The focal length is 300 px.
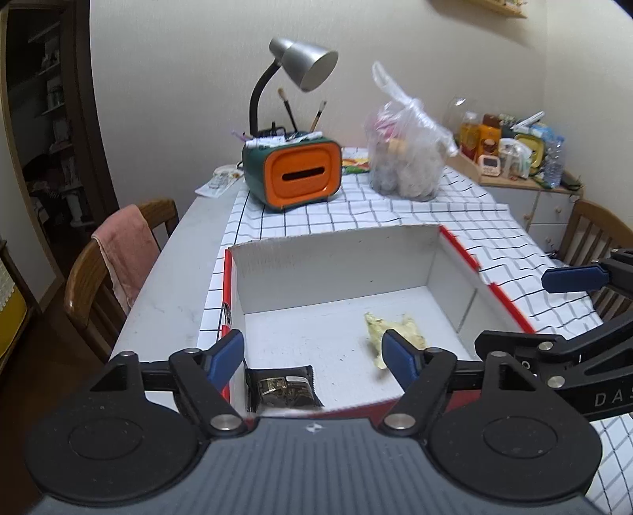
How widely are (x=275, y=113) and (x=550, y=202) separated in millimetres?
1027

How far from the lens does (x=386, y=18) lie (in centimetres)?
71.9

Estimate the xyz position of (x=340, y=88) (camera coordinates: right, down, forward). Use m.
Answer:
(0.090, -0.585, 0.869)

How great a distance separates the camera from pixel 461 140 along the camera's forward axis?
2.686 feet

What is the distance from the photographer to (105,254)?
0.53 meters

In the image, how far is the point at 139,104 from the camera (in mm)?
807

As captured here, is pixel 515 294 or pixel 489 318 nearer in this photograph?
pixel 489 318

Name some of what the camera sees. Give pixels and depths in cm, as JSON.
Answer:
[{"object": "cardboard box", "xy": [336, 254], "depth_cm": 36.5}, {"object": "black packet", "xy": [283, 390], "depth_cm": 26.8}, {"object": "orange holder", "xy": [295, 178], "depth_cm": 59.7}]

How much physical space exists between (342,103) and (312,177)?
47.0 cm

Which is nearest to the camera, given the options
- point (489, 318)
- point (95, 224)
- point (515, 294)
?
point (489, 318)

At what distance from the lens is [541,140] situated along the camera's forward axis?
0.82m

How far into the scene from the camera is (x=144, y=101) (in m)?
0.80

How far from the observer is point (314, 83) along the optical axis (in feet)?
2.15

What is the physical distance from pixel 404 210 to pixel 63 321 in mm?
1963

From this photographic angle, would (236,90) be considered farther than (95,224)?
No

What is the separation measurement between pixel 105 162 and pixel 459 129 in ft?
8.61

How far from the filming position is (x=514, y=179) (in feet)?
2.58

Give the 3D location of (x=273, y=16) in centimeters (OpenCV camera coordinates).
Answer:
(-12.9, -79.3, 69.7)
